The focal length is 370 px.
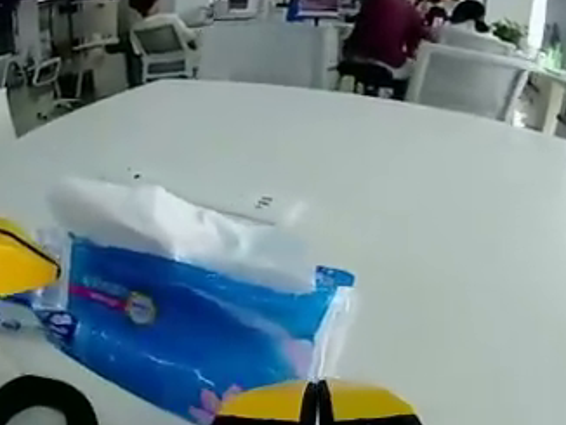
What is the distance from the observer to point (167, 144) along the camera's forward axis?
0.603m

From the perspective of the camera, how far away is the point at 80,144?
0.625 metres

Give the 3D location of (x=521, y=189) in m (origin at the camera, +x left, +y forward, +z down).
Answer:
(-0.367, 0.481, -0.036)

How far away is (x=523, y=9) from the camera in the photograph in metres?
3.240

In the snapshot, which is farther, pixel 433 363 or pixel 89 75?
pixel 89 75

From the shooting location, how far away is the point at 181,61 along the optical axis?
2642mm

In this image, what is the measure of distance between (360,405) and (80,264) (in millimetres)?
157

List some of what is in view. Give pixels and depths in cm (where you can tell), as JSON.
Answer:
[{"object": "blue tissue pack", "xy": [190, 337]}, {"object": "white table", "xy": [558, 313], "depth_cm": 26.9}]

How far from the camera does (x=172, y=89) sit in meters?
0.976

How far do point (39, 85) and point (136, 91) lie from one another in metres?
4.000

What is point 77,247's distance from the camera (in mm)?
176

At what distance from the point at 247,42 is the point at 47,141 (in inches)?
31.31

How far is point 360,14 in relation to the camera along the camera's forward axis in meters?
2.089

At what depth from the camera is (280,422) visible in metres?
0.079

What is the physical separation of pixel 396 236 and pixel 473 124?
54.7 cm

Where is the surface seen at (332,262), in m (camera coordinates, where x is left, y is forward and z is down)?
(-0.046, 0.342, 0.047)

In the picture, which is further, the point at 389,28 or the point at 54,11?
the point at 54,11

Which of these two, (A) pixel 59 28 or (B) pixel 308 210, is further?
(A) pixel 59 28
